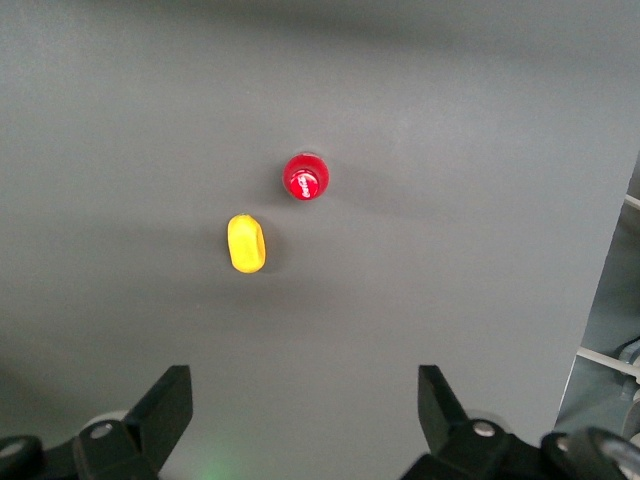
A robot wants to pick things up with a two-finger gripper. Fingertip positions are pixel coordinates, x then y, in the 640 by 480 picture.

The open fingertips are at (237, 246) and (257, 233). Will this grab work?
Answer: No

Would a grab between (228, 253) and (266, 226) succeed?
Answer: Yes

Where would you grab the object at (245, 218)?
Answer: [[225, 243], [271, 238]]

